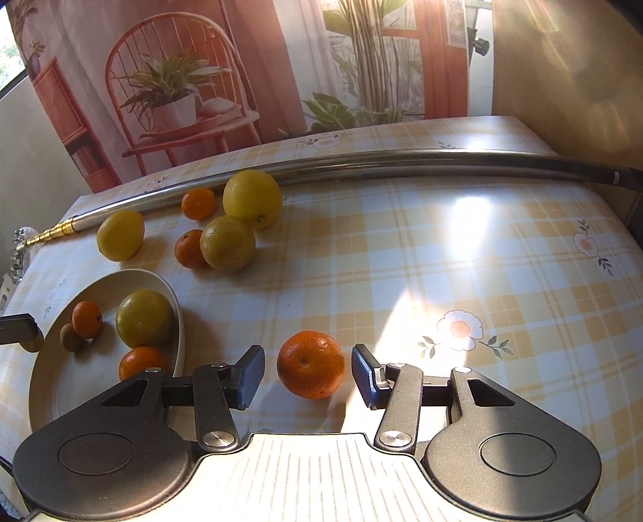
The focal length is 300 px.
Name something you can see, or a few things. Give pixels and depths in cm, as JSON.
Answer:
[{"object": "mandarin", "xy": [310, 363], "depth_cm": 13.0}, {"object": "plate", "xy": [176, 317], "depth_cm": 20.8}]

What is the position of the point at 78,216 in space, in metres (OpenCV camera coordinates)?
(-0.381, -0.107, 0.382)

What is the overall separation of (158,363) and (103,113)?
872 mm

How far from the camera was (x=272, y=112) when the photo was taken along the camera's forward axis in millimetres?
641

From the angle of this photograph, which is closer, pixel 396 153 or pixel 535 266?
pixel 535 266

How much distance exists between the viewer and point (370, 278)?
217 millimetres

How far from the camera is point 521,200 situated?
9.13 inches

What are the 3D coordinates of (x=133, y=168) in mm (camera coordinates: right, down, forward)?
(-560, -361, 794)

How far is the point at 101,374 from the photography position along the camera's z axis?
20.8 centimetres

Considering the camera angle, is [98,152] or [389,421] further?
[98,152]

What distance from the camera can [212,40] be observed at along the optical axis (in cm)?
48.6

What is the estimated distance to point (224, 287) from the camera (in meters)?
0.24

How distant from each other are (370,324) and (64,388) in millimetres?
289

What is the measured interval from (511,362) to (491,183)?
193 mm

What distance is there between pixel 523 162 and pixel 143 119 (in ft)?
2.85

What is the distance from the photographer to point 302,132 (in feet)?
2.22

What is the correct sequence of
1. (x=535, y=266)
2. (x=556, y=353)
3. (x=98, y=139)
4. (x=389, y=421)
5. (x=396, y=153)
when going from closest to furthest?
(x=389, y=421) < (x=556, y=353) < (x=535, y=266) < (x=396, y=153) < (x=98, y=139)

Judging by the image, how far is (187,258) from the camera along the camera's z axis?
248 mm
